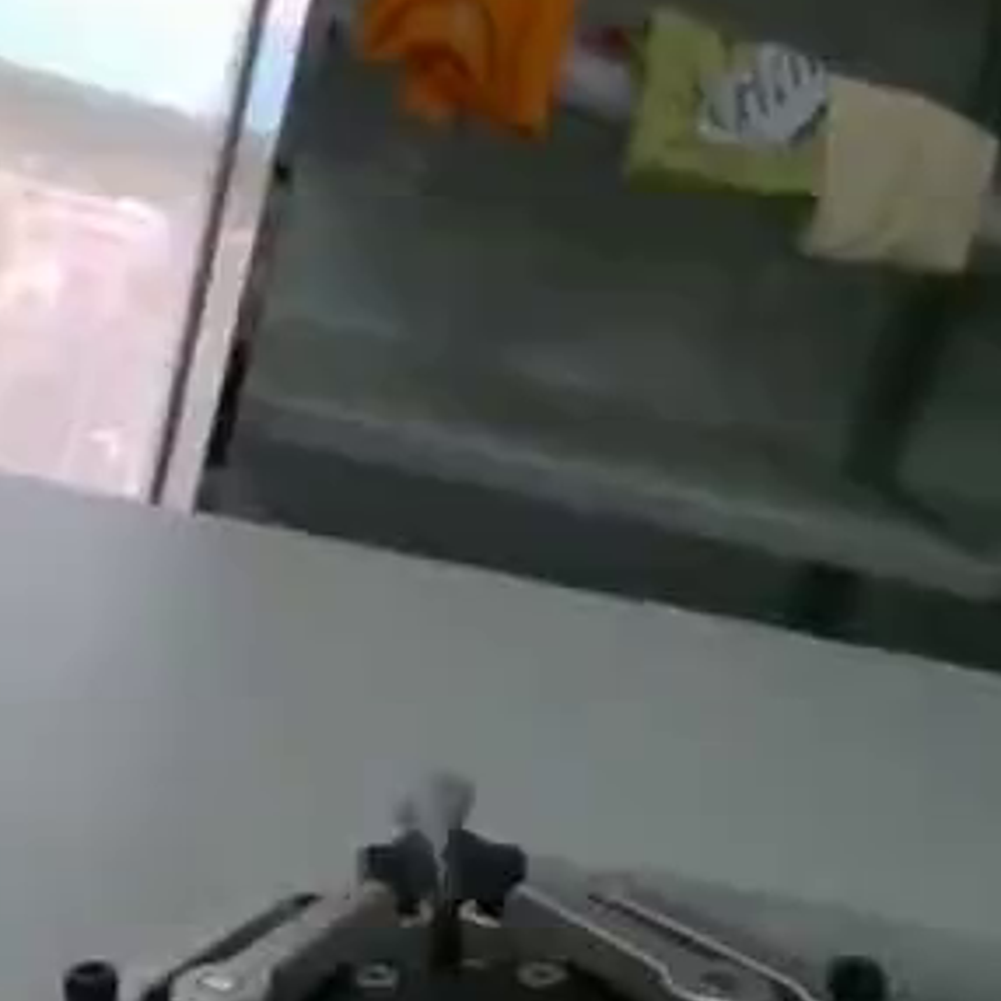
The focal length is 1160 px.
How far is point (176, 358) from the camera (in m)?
1.604
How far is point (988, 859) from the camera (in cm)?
43.4
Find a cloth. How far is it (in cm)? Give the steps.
Pixel: (470, 1)
Edge pixels: (366, 0), (561, 56)
Apparent span = √((561 - 366)² + (56 - 0)²) = 203 px
Physical span ≈ 17.6 cm
Distance = focal length × physical span / apparent span = 1160 × 17.6 / 203 = 100.6 cm
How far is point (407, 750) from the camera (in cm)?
38.6
